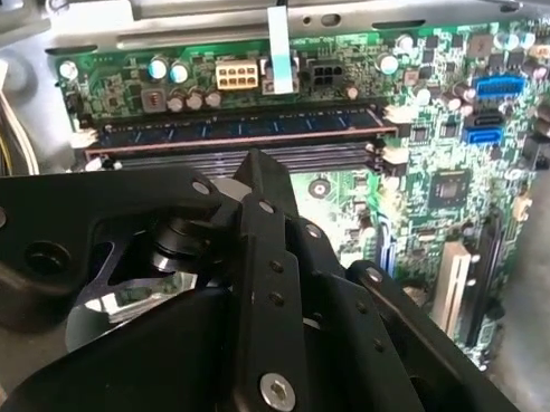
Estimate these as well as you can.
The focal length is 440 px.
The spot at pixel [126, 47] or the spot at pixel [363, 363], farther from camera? the spot at pixel [126, 47]
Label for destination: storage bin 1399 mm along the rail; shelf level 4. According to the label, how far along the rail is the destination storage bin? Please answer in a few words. 1399 mm
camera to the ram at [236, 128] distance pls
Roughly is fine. 19 cm
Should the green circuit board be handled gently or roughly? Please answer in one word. Gently
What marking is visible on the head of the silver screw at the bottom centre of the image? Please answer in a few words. A hexagonal recess
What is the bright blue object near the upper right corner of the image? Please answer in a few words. A connector on the board
